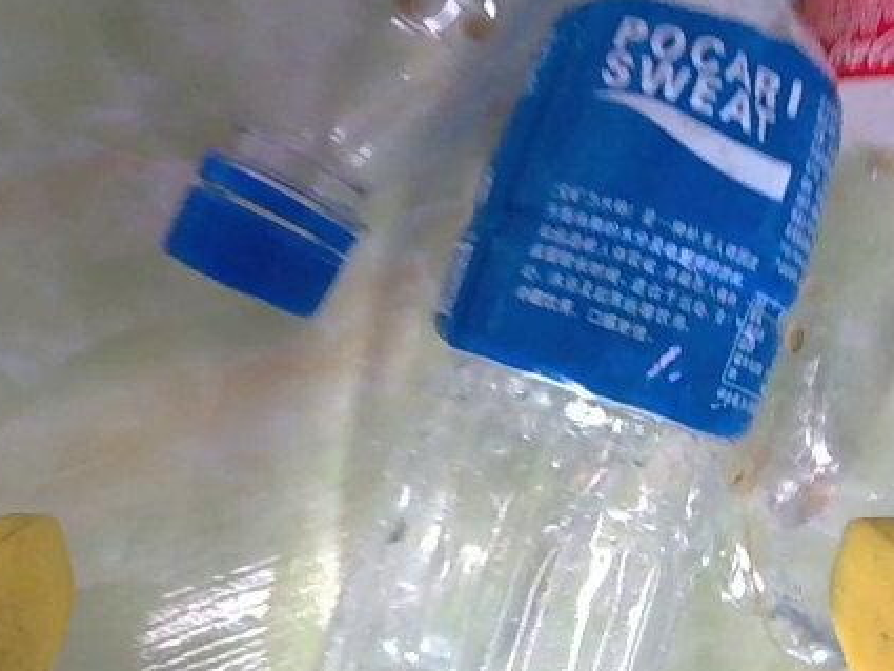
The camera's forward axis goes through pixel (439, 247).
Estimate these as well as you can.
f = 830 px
- Can you work out the 3D position of the blue-labelled bottle relative to the camera? Please use x right, y down, z forward and give the numbers in cm.
= (3.5, -0.6, 13.6)
